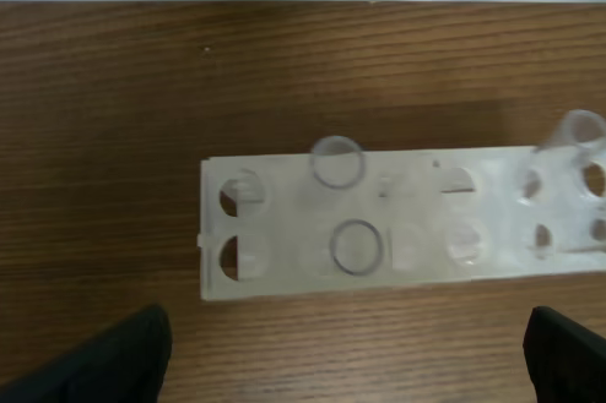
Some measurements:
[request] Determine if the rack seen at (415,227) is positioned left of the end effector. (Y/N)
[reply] N
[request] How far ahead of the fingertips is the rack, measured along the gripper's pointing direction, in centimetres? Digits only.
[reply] 6.6
